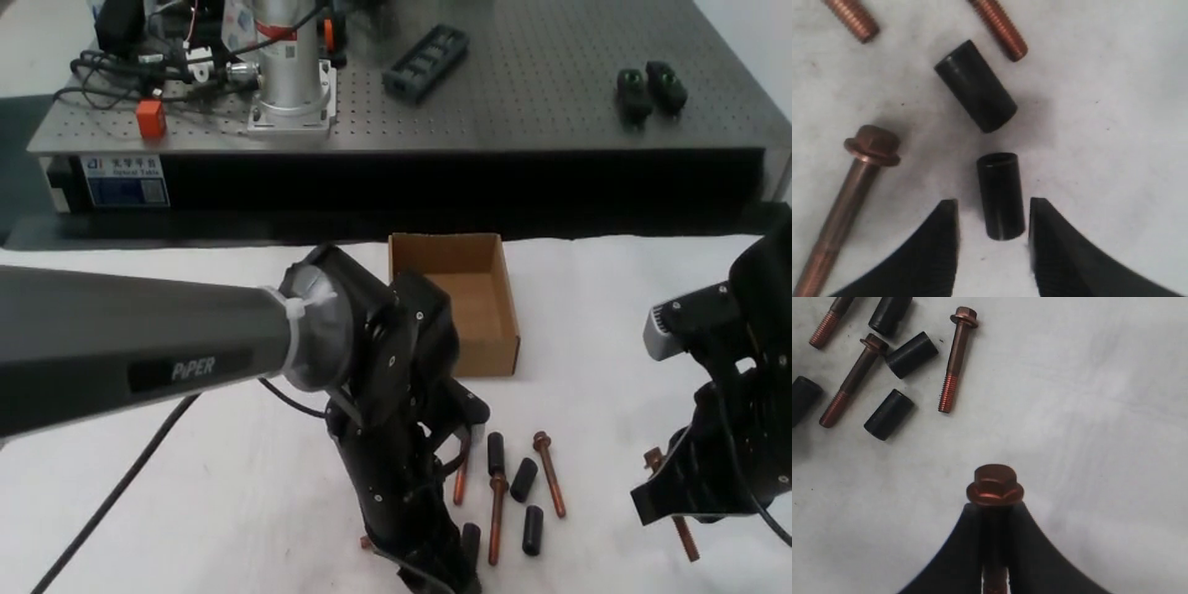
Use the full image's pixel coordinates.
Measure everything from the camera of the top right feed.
Q1. Depth to the point at column 819, row 105, please. In cm, please. Return JSON.
A1. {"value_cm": 11.8}

Q2. Which has more distance from the camera: the black sleeve @ column 1001, row 196 or the point at column 1078, row 121? Return JSON.
A2. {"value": "point at column 1078, row 121"}

Q3. I'd like the distance from the camera to the point at column 1033, row 138. In cm, please. Return JSON.
A3. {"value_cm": 15.0}

